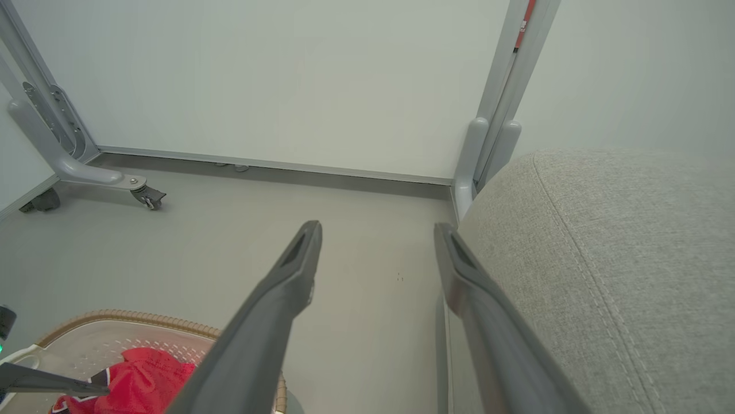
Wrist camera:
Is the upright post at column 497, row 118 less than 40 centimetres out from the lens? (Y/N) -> N
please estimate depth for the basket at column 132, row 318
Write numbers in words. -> Thirty-two centimetres
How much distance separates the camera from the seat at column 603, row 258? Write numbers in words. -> Eighteen centimetres
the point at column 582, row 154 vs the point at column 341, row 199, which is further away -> The point at column 341, row 199
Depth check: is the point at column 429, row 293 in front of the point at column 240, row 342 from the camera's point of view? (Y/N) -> N
